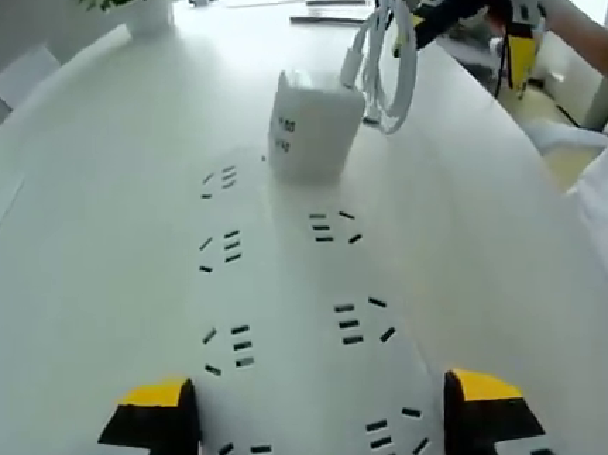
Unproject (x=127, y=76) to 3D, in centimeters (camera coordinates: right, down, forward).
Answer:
(-29.7, -25.6, 39.3)

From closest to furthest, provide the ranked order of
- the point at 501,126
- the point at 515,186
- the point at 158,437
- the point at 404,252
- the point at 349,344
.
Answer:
the point at 158,437, the point at 349,344, the point at 404,252, the point at 515,186, the point at 501,126

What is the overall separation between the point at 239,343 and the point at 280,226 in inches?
2.10

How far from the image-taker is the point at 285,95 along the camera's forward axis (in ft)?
0.417

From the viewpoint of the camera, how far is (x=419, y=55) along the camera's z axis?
0.328m

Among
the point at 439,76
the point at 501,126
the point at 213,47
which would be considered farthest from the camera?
the point at 213,47

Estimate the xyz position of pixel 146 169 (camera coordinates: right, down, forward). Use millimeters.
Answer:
(-129, -48, 218)

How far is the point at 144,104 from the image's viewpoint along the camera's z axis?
30.0 cm

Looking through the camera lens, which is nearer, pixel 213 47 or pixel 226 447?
pixel 226 447

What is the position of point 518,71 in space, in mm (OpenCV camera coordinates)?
(204, -155, 204)

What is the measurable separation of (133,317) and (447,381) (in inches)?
6.14

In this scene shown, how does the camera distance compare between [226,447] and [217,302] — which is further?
[217,302]

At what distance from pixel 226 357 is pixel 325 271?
0.051 m

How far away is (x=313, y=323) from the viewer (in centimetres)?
10.3

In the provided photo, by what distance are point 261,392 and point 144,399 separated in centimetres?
4.1

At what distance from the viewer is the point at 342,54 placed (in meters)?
0.331

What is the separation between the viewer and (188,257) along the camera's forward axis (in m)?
0.161

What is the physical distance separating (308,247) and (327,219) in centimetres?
1.8

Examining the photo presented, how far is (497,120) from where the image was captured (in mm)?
231

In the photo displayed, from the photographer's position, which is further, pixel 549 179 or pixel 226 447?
pixel 549 179

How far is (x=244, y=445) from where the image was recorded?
80 millimetres

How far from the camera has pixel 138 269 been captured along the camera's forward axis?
16.0 centimetres

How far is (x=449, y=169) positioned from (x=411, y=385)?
0.153m
